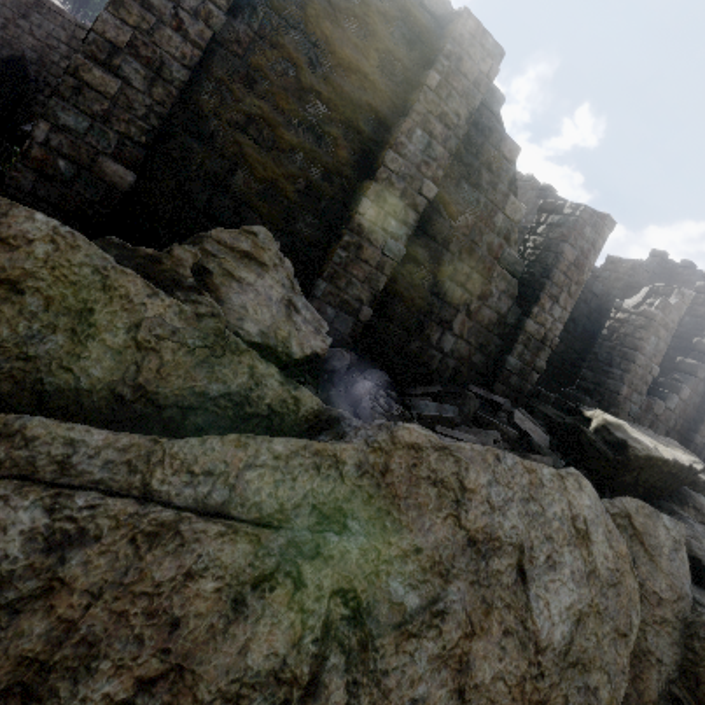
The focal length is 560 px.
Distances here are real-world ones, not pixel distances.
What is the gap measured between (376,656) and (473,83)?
935 centimetres

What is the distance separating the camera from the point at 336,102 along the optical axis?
9.20 meters

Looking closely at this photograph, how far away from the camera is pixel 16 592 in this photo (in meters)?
4.71

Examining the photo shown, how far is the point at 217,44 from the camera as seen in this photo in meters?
8.08

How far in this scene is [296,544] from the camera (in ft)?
19.6

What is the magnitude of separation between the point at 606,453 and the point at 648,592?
252 centimetres

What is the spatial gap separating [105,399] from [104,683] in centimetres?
255

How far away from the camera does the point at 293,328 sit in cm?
731

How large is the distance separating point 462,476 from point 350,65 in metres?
6.89

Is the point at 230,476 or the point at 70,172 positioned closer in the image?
the point at 230,476

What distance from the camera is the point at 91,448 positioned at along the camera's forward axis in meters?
5.38

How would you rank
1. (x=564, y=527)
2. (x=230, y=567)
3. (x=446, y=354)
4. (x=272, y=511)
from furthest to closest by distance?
(x=446, y=354), (x=564, y=527), (x=272, y=511), (x=230, y=567)

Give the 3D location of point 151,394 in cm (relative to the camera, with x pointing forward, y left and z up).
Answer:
(630, 218, -42)

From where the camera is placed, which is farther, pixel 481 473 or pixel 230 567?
pixel 481 473

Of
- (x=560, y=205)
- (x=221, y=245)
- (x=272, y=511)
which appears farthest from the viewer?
(x=560, y=205)

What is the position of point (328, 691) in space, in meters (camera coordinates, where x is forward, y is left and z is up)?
(5.57, 0.21, -3.08)

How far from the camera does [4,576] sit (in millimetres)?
4692

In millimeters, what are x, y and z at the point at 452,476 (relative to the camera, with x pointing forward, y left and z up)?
(6982, -1230, -1471)

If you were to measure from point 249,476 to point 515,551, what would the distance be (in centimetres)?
350

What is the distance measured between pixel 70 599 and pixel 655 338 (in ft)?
51.1

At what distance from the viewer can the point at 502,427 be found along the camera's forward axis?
418 inches

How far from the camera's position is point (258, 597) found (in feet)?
18.4

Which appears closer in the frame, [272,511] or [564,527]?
[272,511]
